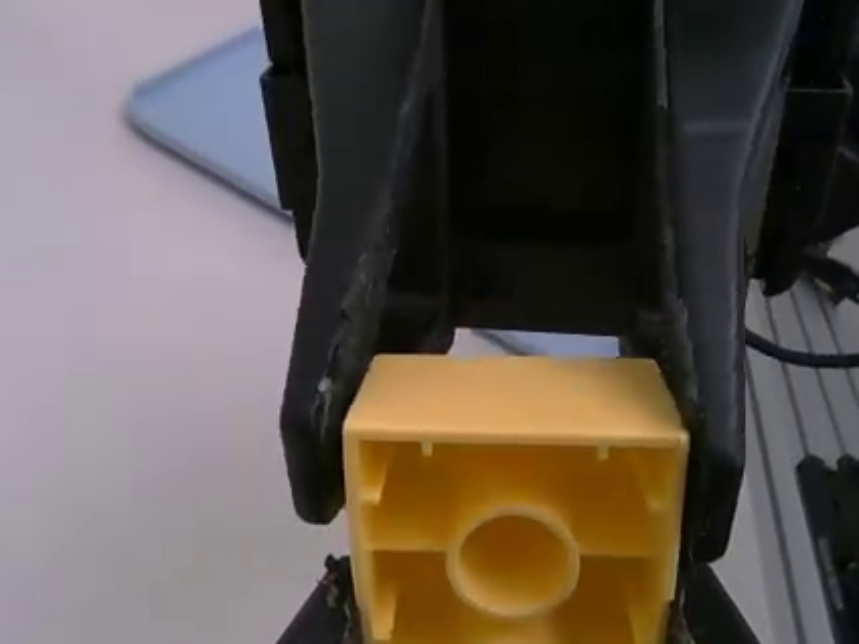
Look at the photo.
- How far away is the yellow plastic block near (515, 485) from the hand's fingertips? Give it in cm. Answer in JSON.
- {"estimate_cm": 3.0}
